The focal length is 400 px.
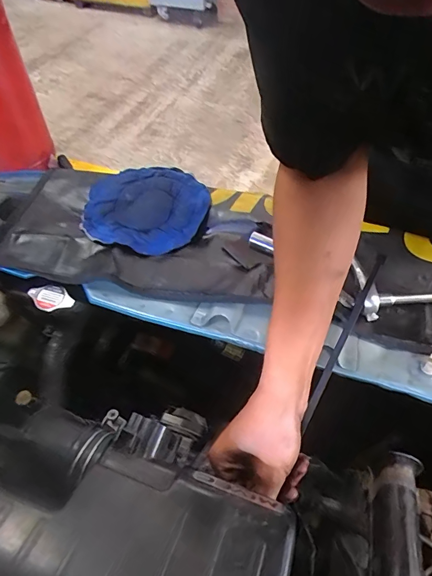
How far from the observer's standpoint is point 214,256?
0.56 meters

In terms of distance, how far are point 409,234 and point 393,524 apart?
0.37m

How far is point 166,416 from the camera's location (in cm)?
55.3

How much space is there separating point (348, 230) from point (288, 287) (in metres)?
0.08

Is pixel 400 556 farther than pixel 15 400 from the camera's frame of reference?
No

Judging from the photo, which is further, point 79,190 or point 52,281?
point 79,190

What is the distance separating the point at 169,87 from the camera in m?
2.38

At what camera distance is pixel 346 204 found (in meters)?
0.38

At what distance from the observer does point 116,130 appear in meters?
2.08

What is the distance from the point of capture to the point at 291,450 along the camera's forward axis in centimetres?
35.1

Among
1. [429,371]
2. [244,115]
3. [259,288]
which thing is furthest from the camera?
[244,115]

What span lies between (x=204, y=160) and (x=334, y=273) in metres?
1.69

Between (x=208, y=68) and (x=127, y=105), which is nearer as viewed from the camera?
(x=127, y=105)

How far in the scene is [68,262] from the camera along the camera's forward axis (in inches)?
21.40

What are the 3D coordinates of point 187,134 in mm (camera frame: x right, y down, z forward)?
(-145, -795, 2080)

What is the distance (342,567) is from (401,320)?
0.906 ft

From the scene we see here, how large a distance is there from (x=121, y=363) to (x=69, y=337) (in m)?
0.08

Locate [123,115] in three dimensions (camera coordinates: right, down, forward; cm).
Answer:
(-49.0, -91.4, 212.9)

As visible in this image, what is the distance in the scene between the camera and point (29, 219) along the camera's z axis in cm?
59.5

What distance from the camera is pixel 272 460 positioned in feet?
1.14

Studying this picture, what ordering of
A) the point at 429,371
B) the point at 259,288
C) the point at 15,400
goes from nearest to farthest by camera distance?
the point at 429,371 → the point at 259,288 → the point at 15,400

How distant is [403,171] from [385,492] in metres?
0.40

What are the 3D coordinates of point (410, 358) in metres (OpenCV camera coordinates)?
(0.219, 0.080, 0.454)
